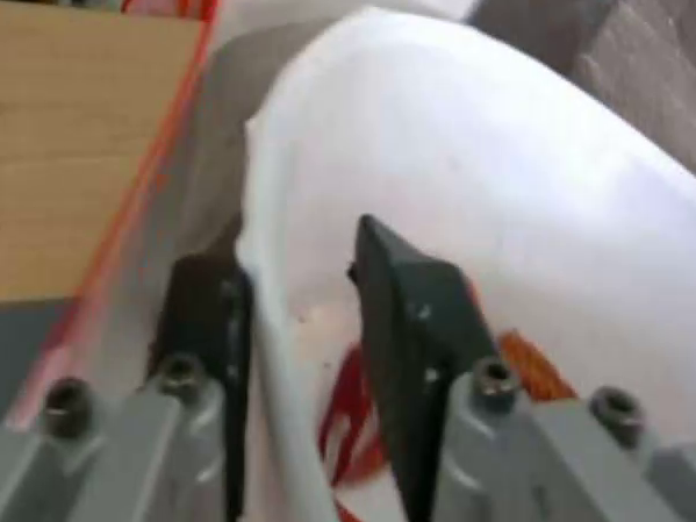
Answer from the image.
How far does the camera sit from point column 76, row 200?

roughly 43.3 cm

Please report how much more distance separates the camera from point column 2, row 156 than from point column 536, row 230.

roughly 22.8 cm

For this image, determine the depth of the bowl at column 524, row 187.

roughly 19.4 cm

